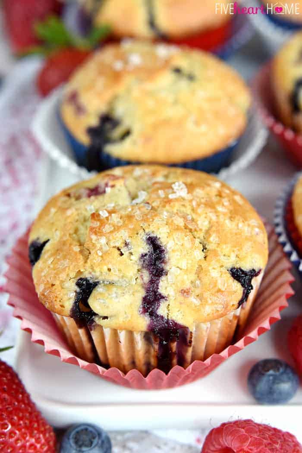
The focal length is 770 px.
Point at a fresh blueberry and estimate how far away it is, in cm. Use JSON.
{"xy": [272, 381], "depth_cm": 21.7}
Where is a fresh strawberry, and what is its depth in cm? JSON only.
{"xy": [63, 51], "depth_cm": 32.7}
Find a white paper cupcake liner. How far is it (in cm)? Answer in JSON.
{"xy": [66, 159], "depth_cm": 27.7}
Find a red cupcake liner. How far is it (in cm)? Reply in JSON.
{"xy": [155, 378], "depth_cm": 21.6}
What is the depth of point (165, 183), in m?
0.226
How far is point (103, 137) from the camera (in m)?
0.265
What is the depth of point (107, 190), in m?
0.225
